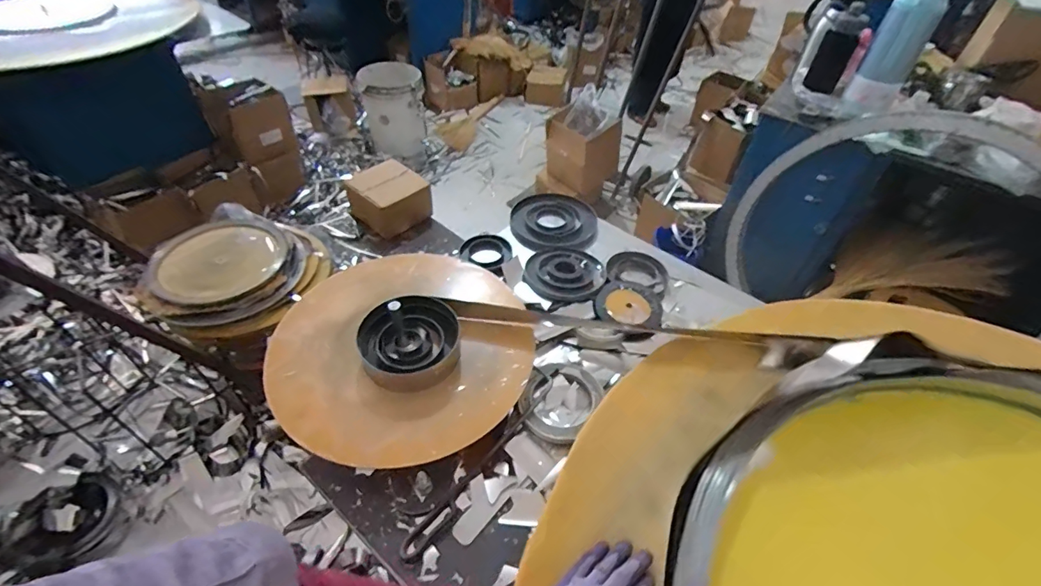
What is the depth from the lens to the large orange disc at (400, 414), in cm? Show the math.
Edges: (263, 362), (533, 362)
Real size across the view ~ 41.3 cm
Size in the image = 533 - 263 = 270 px
Focal length ~ 460 px
Depth = focal length * real size / size in the image = 460 * 41.3 / 270 = 70.4 cm
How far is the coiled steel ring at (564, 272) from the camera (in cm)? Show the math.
Edges: (522, 273), (606, 278)
Real size across the view ~ 16.4 cm
Size in the image = sqrt((606 - 522)**2 + (278 - 273)**2) = 84 px
Depth = focal length * real size / size in the image = 460 * 16.4 / 84 = 89.8 cm
